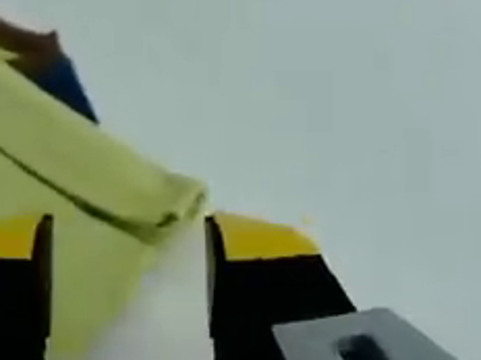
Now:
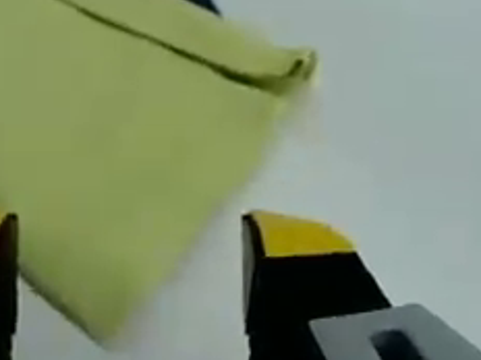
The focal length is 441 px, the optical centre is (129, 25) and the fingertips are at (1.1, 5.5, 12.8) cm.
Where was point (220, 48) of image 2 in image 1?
[79, 175]
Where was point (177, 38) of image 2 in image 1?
[26, 152]
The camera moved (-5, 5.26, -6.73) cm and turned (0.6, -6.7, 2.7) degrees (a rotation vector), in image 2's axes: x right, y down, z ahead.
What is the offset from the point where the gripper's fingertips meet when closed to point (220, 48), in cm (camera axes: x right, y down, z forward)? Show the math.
Same point in image 1: (79, 175)
Lens distortion: small
With the camera's turn undone = (79, 175) rotated by (-0.6, 6.7, -2.7) degrees = (138, 180)
Shift in y = 180 - 48 = 132 px
Pixels from centre = 180 - 25 = 155 px
Depth = (focal length × move down - pixels from centre × move ahead) / shift = (441 × 5.26 - 155 × (-6.73)) / 132 = (2319.66 - (-1043.15)) / 132 = 3362.81 / 132 = 25.5 cm
Right of the camera = (x - centre x) × depth / focal length = (220 - 129) × 25.5 / 441 = 5.3 cm
Down from the camera = (y - centre y) × depth / focal length = (48 - 25) × 25.5 / 441 = 1.3 cm
From the fingertips = (right, down, depth) - fingertips = (5.3, 1.3, 25.5) - (1.1, 5.5, 12.8) = (4.2, -4.2, 12.7) cm
Is that point where the fingertips would close? no
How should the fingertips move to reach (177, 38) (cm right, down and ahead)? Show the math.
Same point in image 1: (26, 152)
Lens distortion: small
With the camera's turn undone = (26, 152) rotated by (-0.6, 6.7, -2.7) degrees = (85, 158)
Shift in y = 158 - 38 = 120 px
Pixels from centre = 158 - 25 = 133 px
Depth = (focal length × move down - pixels from centre × move ahead) / shift = (441 × 5.26 - 133 × (-6.73)) / 120 = (2319.66 - (-895.09)) / 120 = 3214.75 / 120 = 26.8 cm
Right of the camera = (x - centre x) × depth / focal length = (177 - 129) × 26.8 / 441 = 2.9 cm
Down from the camera = (y - centre y) × depth / focal length = (38 - 25) × 26.8 / 441 = 0.8 cm
From the fingertips = (right, down, depth) - fingertips = (2.9, 0.8, 26.8) - (1.1, 5.5, 12.8) = (1.8, -4.7, 14.0) cm
Is that point where the fingertips would close? no
